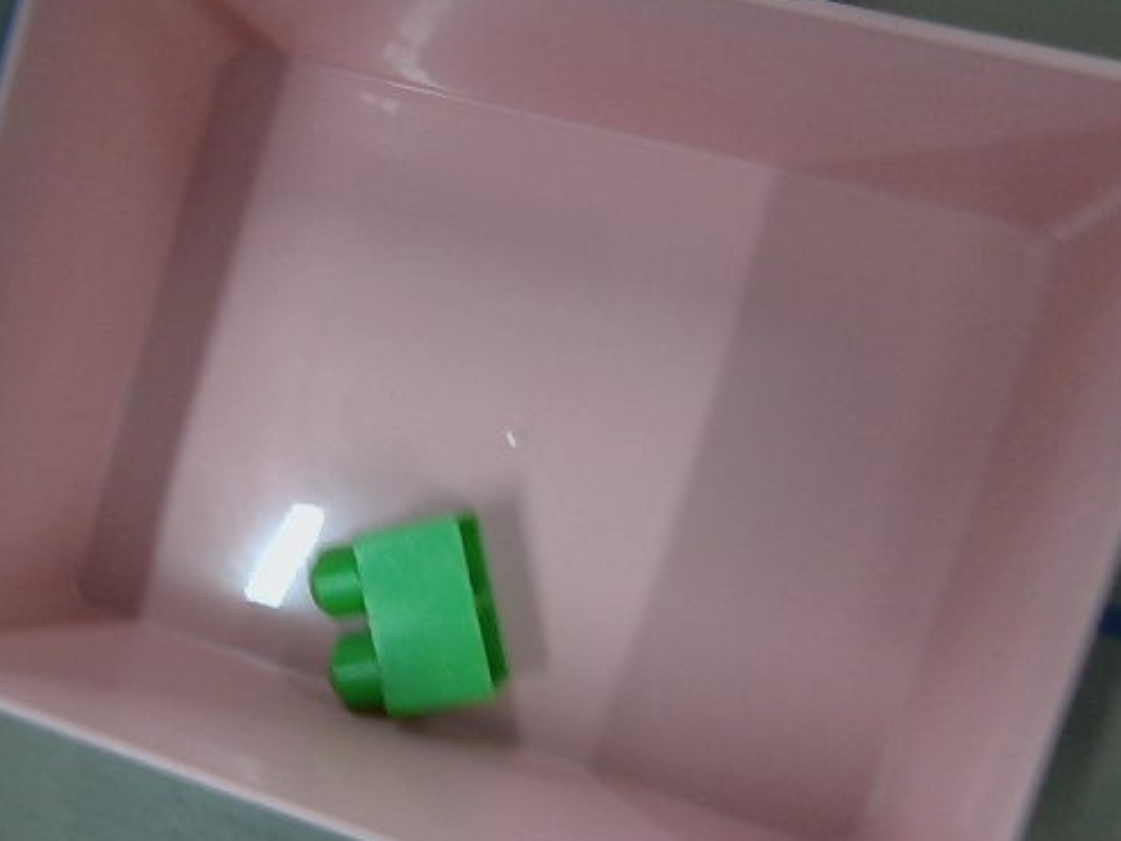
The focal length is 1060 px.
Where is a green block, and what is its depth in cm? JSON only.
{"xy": [427, 655], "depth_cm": 35.6}
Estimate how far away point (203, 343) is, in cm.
40.3
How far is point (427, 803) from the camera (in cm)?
31.7
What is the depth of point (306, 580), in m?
0.397
